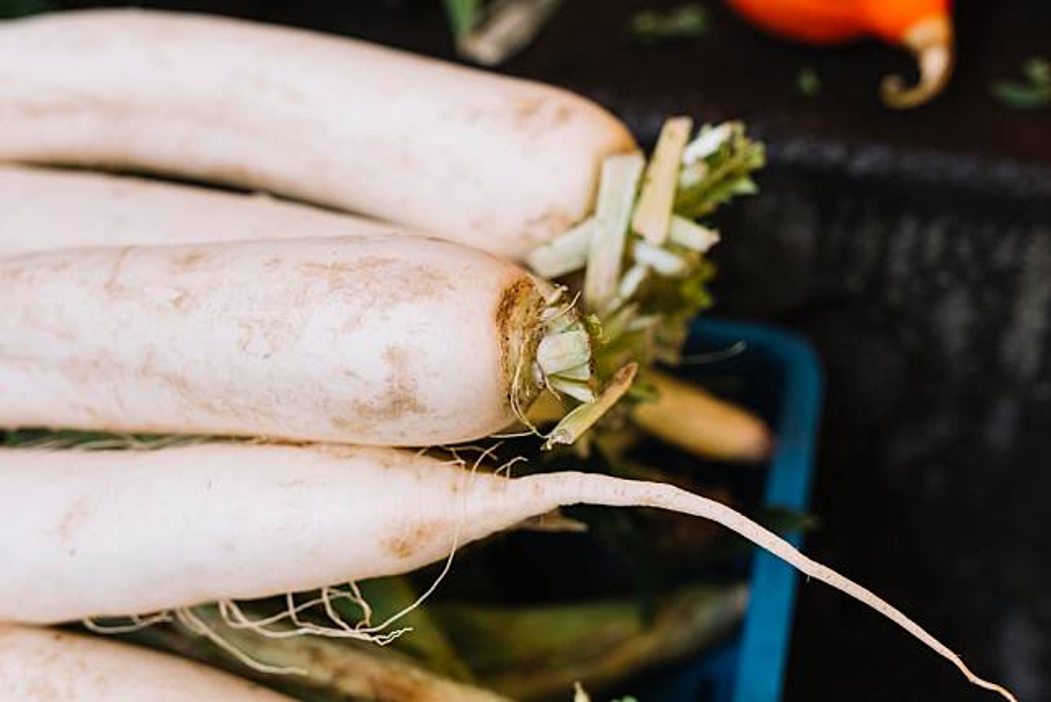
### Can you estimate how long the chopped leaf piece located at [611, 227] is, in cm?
I'd say 4.7 cm.

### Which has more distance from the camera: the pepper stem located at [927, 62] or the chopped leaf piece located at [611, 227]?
My answer is the pepper stem.

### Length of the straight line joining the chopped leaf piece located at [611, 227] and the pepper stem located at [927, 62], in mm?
~224 mm

